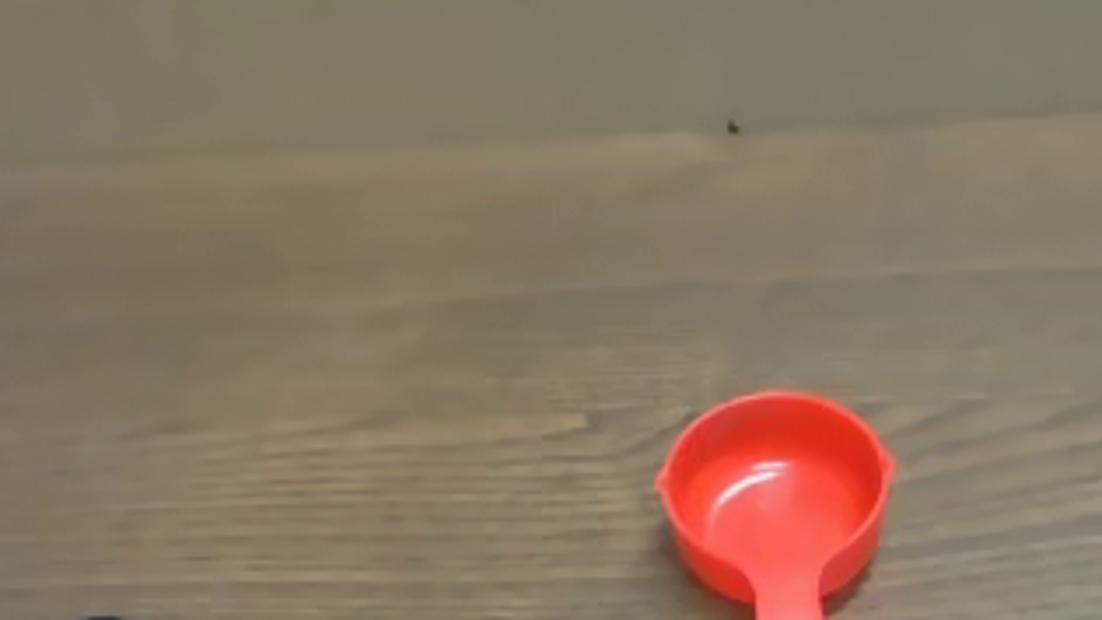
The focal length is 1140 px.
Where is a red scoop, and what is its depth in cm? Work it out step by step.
Pixel: (774, 471)
Opposite edges: (676, 530), (860, 572)
Apparent size = sqrt((860 - 676)^2 + (572 - 530)^2) = 189 px
True size: about 5.3 cm
Depth = focal length * true size / apparent size = 1140 * 5.3 / 189 = 32.0 cm
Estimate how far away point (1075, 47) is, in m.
0.59
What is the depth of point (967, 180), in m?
0.54
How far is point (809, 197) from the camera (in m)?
0.54
